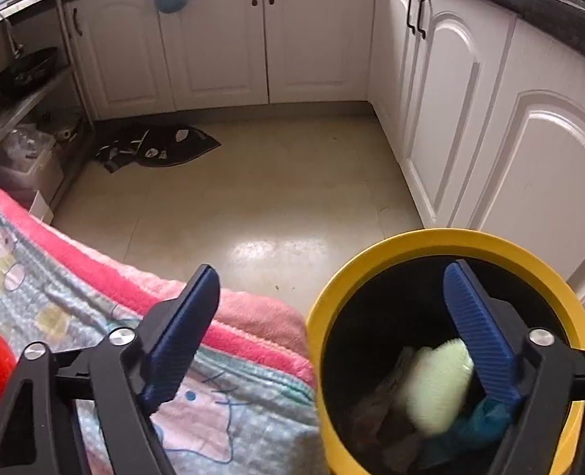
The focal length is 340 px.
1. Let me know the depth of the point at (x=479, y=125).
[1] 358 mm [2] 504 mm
[2]
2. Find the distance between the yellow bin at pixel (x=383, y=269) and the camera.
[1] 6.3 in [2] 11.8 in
[2]
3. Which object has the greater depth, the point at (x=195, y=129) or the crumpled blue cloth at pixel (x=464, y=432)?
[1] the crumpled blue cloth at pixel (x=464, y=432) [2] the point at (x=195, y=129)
[2]
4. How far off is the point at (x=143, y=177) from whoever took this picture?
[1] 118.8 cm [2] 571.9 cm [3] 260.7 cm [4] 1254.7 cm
[1]
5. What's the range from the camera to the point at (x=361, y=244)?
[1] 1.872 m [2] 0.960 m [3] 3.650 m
[2]
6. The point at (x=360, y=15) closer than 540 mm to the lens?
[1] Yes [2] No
[2]
